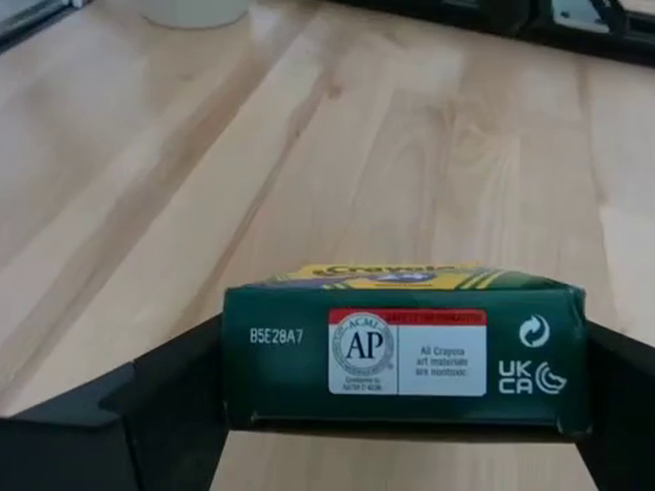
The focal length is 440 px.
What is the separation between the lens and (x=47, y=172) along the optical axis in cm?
24.6

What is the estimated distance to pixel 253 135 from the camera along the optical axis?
0.278 meters

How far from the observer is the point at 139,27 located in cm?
36.1

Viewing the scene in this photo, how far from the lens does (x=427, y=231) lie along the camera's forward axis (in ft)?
0.765

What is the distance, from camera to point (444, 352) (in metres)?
0.075

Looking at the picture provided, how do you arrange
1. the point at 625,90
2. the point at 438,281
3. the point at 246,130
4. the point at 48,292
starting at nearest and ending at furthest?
the point at 438,281, the point at 48,292, the point at 246,130, the point at 625,90

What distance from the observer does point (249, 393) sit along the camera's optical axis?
81mm

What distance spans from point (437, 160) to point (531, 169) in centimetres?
6.0

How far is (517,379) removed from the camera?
0.074 metres

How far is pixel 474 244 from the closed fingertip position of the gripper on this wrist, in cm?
13.6

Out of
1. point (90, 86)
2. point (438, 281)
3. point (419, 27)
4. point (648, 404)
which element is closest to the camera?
point (648, 404)

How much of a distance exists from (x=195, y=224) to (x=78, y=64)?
0.606 ft

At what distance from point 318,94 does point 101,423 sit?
11.34 inches

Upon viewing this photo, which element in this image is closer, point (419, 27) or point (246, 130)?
point (246, 130)

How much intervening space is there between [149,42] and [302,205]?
211 millimetres

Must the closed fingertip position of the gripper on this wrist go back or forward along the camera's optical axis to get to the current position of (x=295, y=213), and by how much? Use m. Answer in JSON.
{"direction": "forward", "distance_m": 0.128}

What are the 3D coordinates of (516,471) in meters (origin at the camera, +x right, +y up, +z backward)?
(0.069, -0.083, -0.157)

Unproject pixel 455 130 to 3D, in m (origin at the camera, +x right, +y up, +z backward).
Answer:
(0.086, 0.078, -0.294)

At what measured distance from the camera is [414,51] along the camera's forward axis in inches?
14.34

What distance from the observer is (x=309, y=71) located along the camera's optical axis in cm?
33.3

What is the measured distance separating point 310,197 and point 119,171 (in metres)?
0.108

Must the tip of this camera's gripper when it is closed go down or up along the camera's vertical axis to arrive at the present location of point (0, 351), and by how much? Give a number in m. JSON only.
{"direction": "down", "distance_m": 0.023}

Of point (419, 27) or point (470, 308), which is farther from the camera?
point (419, 27)

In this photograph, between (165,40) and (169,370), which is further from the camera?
(165,40)

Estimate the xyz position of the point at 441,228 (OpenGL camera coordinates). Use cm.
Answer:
(6.1, 0.9, -23.5)

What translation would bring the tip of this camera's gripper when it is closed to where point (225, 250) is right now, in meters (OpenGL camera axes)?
(-0.065, 0.017, -0.109)

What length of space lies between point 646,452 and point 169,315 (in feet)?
0.565
